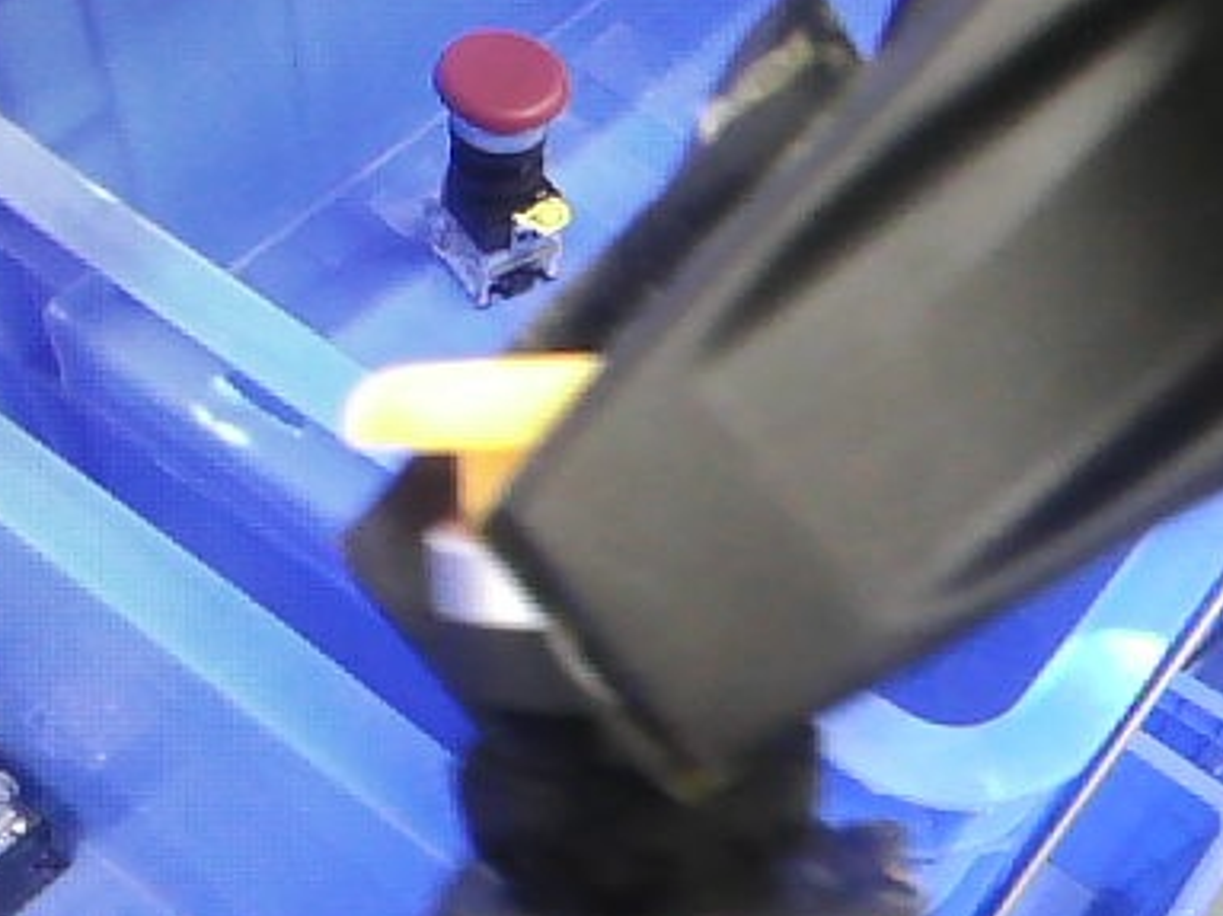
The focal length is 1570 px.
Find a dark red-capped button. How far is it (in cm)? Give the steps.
Position in the image: (502, 84)
Endpoints: (435, 81), (569, 81)
Apparent size = 569 - 435 = 134 px
Real size ≈ 4.1 cm
Depth = focal length * real size / apparent size = 1570 * 4.1 / 134 = 48.0 cm
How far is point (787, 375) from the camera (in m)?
0.110
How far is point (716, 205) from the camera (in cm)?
13.0
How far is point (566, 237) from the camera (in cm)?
55.9
